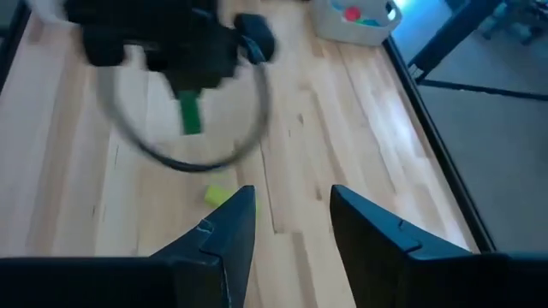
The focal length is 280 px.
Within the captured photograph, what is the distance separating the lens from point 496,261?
4.0 cm

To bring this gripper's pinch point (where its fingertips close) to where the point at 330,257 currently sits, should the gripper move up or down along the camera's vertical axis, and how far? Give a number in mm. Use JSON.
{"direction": "down", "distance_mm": 133}

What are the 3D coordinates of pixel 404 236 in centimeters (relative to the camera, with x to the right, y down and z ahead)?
(3.2, 2.0, 6.6)

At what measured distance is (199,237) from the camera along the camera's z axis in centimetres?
6.6

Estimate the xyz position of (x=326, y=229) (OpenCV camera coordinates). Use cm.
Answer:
(8.2, 11.6, 41.6)

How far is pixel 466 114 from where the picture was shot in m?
2.09

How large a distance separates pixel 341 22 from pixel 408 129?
0.910 feet

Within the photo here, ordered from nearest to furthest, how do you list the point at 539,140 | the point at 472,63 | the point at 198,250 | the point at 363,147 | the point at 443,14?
the point at 198,250, the point at 363,147, the point at 539,140, the point at 472,63, the point at 443,14

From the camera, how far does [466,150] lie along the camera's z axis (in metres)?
1.89

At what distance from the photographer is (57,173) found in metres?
0.35

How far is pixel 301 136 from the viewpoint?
0.49 metres

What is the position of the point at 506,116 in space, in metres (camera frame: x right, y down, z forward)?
(1.892, -0.283, 2.217)

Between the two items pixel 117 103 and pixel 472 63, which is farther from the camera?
pixel 472 63

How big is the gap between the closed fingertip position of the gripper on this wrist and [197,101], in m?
0.27

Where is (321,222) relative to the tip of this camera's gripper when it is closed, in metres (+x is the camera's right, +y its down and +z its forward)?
(0.064, 0.087, 0.311)

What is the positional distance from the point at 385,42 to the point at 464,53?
2.45 meters

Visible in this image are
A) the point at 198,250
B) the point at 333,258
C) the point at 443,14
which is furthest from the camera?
the point at 443,14

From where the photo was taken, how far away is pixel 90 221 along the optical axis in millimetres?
338

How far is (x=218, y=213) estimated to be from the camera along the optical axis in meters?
0.08

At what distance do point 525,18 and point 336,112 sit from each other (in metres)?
3.63

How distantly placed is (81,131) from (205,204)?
20.3cm

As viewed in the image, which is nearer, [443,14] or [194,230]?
[194,230]

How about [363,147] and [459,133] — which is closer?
[363,147]

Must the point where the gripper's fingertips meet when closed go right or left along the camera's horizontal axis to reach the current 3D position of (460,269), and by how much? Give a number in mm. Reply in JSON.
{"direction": "right", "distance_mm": 20}

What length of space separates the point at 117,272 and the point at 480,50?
3456 mm

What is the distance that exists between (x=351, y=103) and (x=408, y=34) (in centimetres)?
230.2

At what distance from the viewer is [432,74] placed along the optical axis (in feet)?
7.28
